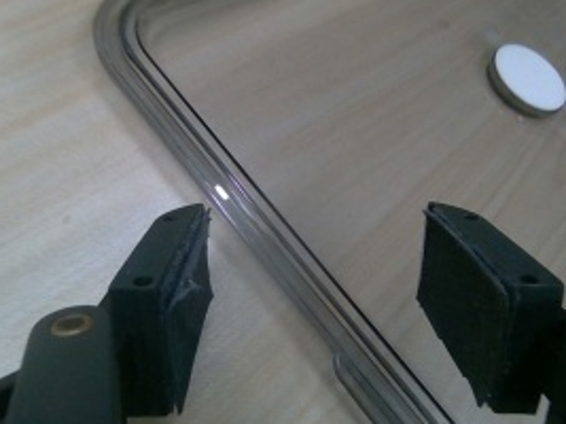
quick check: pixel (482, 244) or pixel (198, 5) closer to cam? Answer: pixel (482, 244)
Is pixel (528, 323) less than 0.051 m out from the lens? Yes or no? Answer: No
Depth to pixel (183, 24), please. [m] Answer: 0.157
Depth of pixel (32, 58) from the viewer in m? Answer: 0.133
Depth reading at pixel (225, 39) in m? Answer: 0.161
